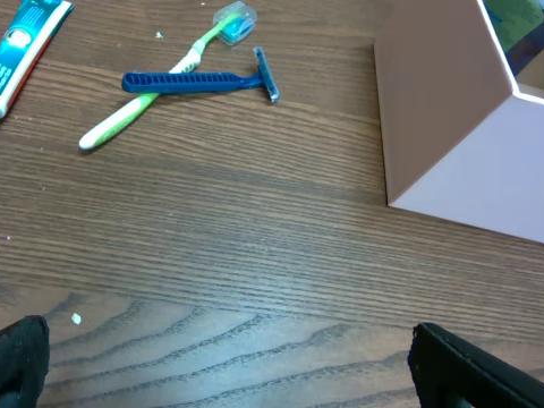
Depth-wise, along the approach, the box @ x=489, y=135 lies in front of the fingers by 10.7 centimetres.
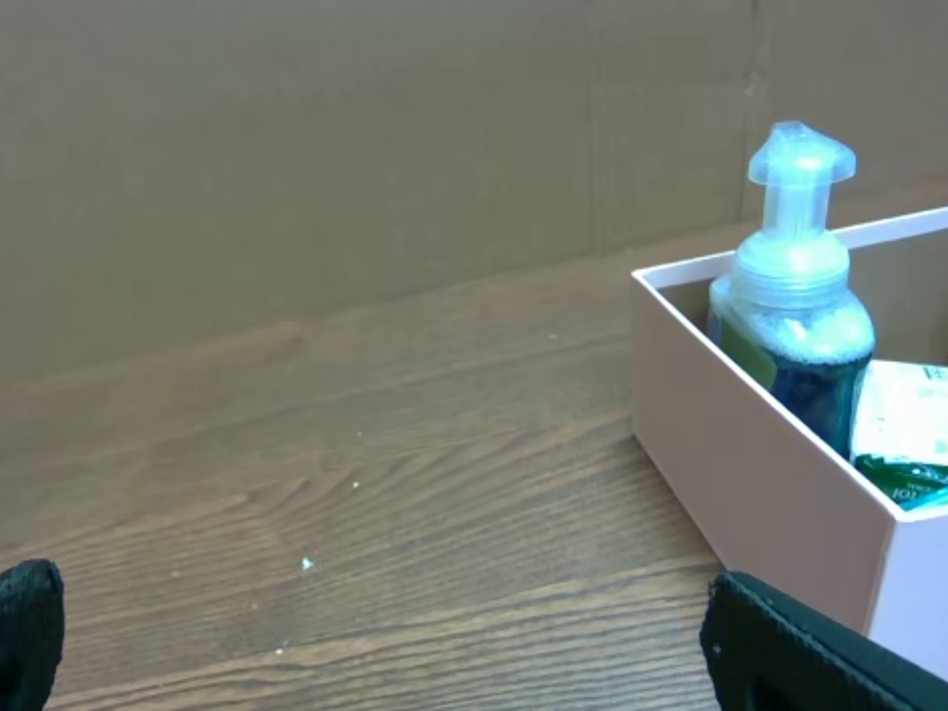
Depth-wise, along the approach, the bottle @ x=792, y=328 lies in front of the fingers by 17.1 centimetres.
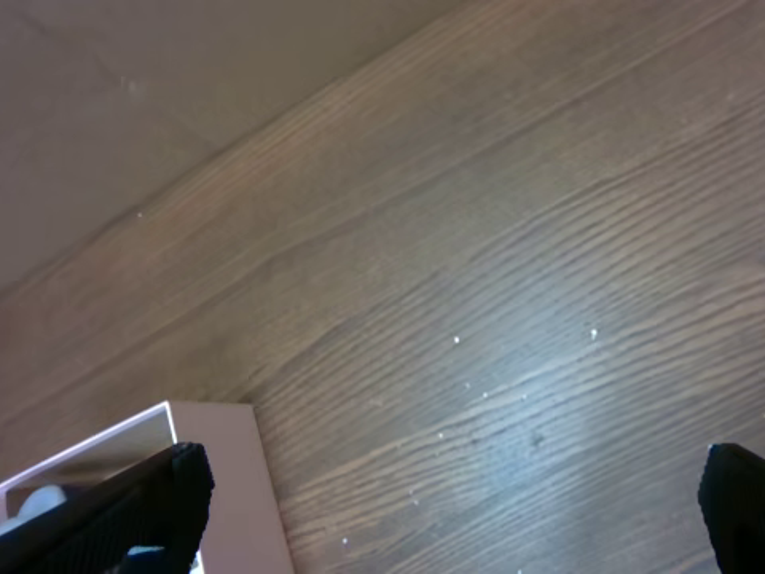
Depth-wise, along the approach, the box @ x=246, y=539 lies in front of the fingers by 21.1 centimetres.
